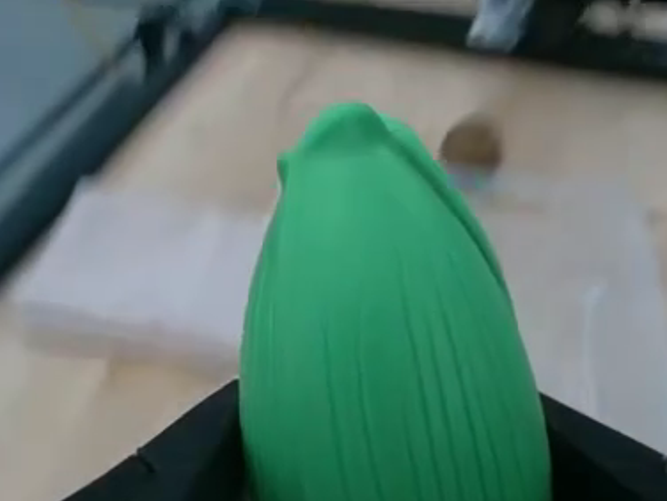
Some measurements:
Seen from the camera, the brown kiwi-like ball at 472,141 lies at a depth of 46.4 centimeters.
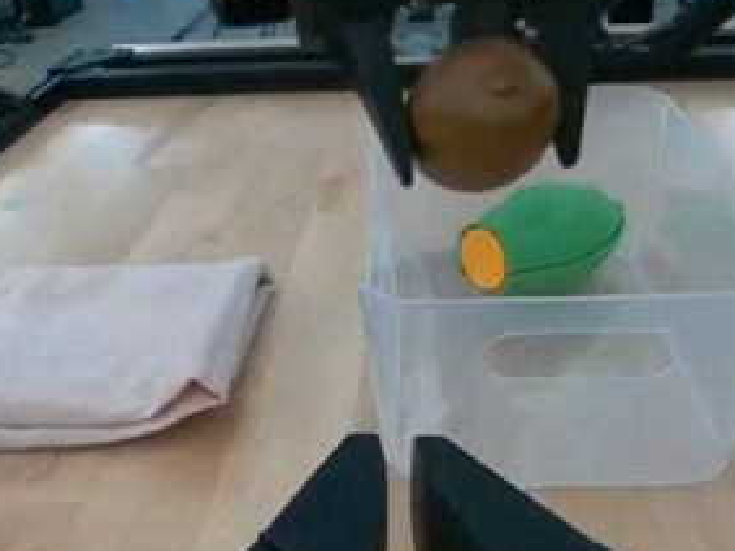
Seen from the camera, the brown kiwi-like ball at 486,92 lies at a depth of 26.6 centimeters.
